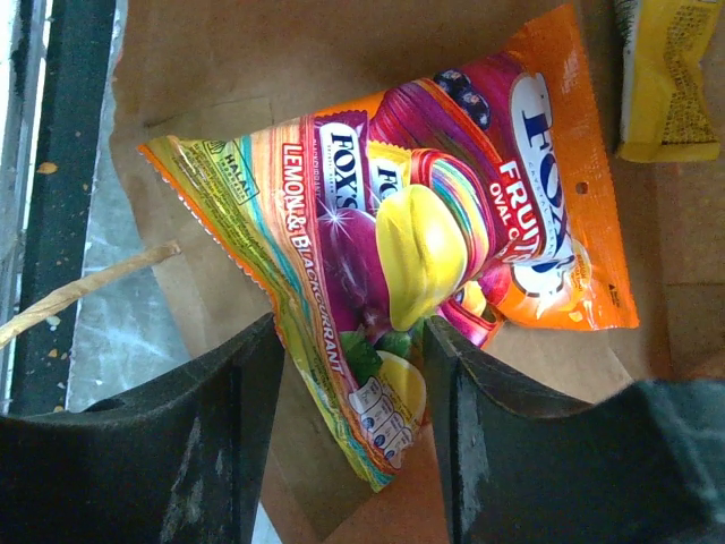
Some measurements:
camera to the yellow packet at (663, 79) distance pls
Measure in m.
0.206 metres

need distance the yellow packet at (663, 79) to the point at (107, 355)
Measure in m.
0.261 metres

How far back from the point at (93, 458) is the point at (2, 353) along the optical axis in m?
0.092 metres

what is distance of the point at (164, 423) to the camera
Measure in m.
0.062 metres

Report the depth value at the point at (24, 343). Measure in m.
0.144 metres

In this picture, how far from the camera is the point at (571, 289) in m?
0.191 metres

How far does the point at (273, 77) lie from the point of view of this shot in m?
0.152 metres

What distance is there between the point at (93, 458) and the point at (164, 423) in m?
0.014 metres

